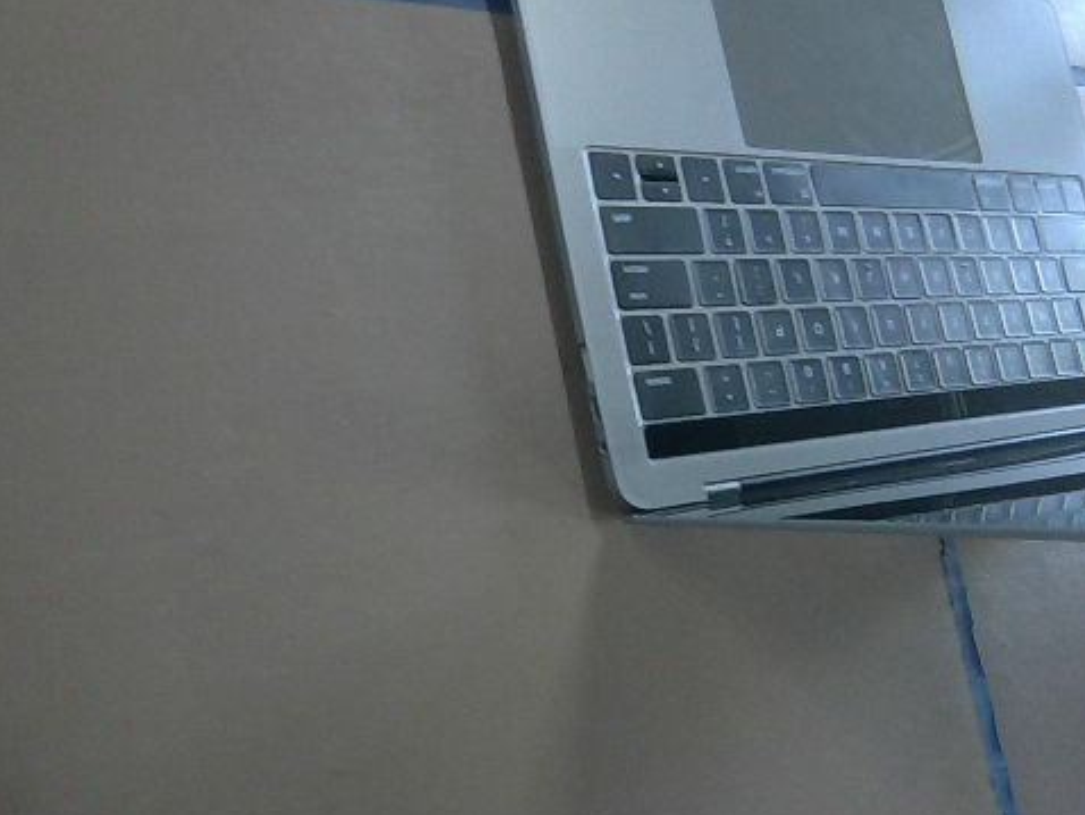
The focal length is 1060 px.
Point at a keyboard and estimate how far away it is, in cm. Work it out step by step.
Location: (806, 298)
Opposite edges: (847, 161), (881, 427)
Span in the image = √((881 − 847)² + (427 − 161)²) = 268 px
Actual span ≈ 10.5 cm
Depth = focal length × actual span / span in the image = 1060 × 10.5 / 268 = 41.5 cm
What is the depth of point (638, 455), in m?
0.330
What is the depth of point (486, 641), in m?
0.301
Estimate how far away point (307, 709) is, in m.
0.272
